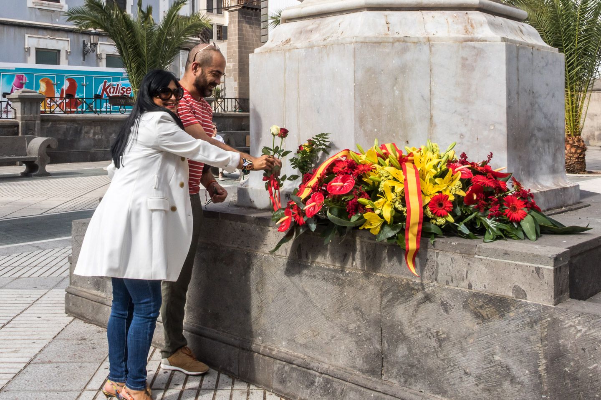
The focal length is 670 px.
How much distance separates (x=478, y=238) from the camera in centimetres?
305

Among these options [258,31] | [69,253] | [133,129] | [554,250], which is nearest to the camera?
[554,250]

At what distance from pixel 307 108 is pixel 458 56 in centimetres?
93

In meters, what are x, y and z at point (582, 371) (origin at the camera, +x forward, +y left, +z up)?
(2.57, -1.07, -0.66)

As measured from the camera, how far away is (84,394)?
3.65 metres

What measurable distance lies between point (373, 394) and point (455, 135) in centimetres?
153

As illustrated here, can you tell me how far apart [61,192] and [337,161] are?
11.0 m

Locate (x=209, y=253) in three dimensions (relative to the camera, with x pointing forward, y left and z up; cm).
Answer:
(408, 55, -33)

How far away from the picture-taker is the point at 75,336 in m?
4.70

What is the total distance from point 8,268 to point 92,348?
9.62 feet

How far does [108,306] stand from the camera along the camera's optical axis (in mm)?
4871

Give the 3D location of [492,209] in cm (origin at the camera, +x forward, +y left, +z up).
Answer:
(309, -88, -5)

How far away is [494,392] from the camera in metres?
2.82

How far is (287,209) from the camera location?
3365 mm

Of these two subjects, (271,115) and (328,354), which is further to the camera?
(271,115)

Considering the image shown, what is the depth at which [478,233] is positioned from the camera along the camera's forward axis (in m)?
3.15

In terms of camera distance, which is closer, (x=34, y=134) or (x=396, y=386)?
(x=396, y=386)

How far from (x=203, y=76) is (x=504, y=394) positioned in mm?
2281

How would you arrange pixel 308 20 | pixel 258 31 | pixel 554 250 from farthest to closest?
pixel 258 31
pixel 308 20
pixel 554 250

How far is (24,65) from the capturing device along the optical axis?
886 inches

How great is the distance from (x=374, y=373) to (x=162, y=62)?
57.3ft

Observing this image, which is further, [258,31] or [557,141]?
[258,31]

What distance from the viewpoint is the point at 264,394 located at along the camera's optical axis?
12.1ft
